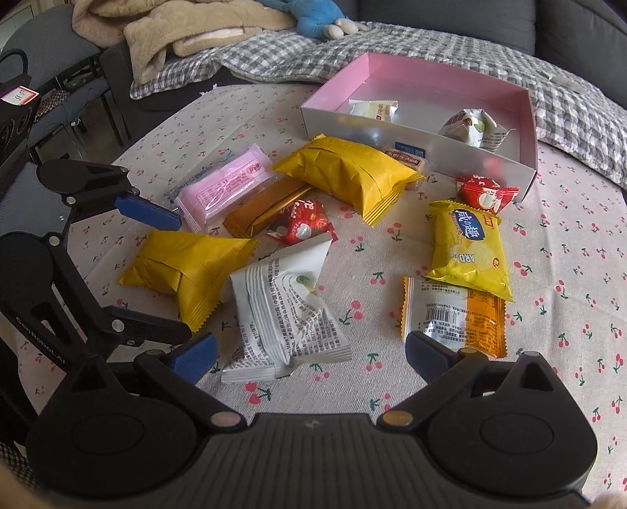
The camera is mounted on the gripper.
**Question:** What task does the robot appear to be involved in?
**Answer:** sorting snack packets

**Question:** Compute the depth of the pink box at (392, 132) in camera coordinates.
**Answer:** 25.3 centimeters.

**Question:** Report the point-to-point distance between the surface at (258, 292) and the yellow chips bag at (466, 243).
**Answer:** 14.0 centimeters.

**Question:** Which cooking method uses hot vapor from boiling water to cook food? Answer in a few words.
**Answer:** steaming

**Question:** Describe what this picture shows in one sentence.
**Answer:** Black gripper jaws with blue tips reach over a table with a cherry-patterned cloth, where colorful wrapped packets lie near an open pink box.

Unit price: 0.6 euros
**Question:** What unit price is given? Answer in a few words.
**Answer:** 0.6 euros

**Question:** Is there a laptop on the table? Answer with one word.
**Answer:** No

